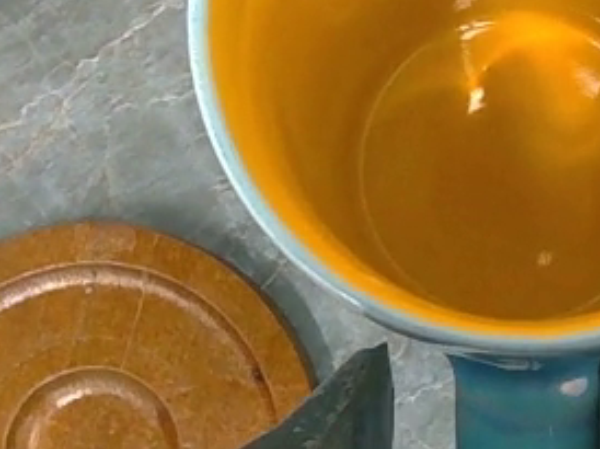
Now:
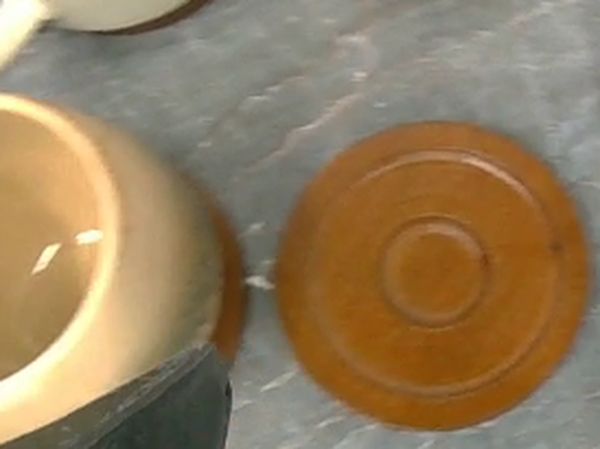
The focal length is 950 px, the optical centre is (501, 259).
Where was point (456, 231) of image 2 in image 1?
[112, 385]
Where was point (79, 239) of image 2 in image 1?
out of view
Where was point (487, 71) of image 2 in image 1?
[107, 119]
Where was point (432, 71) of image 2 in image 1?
[26, 138]
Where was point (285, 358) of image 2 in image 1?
out of view
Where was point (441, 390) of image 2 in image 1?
out of view
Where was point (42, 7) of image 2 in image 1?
out of view
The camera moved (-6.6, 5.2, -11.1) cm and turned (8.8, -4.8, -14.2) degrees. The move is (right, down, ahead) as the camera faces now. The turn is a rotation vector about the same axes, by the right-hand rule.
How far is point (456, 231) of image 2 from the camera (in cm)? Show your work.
Match in image 1: (112, 385)
Lens distortion: small
Without the rotation = (112, 385) rotated by (-8.8, 4.8, 14.2) degrees = (157, 439)
Parallax in x = 157 - 456 = -299 px
Pixels from centre = 157 - 501 = -344 px
Depth = (focal length * move right - pixels from centre * move ahead) / parallax = (950 * (-6.6) - (-344) * (-11.1)) / (-299) = (-6270 - 3818.4) / (-299) = -10088.4 / (-299) = 33.7 cm
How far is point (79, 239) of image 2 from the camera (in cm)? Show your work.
Match in image 1: out of view, so can't triangulate
Depth by eye ~ 33.0 cm
